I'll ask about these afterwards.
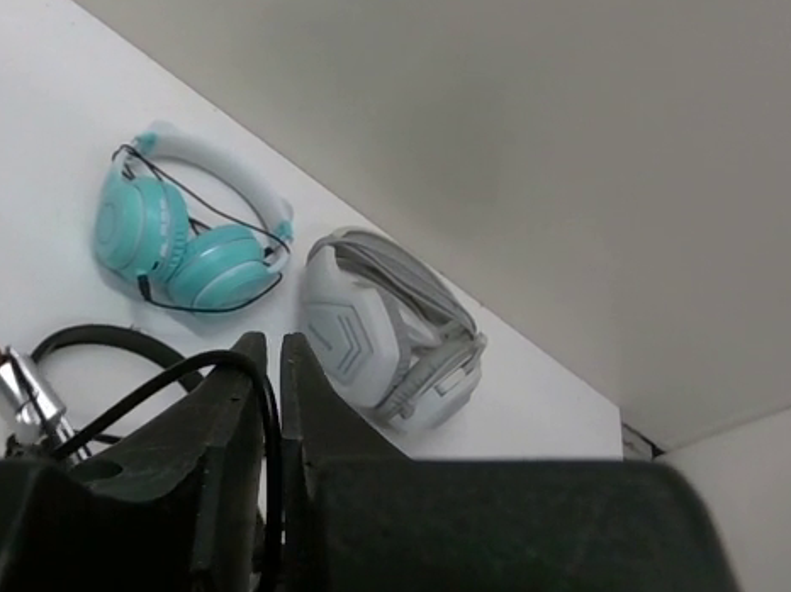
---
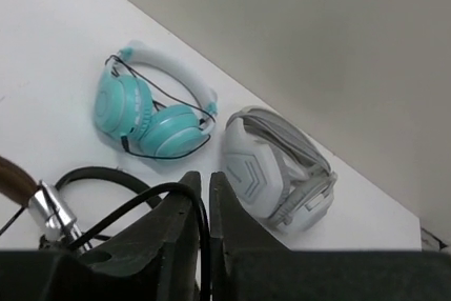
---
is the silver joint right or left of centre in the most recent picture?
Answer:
left
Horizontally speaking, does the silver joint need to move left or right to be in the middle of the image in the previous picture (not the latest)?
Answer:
right
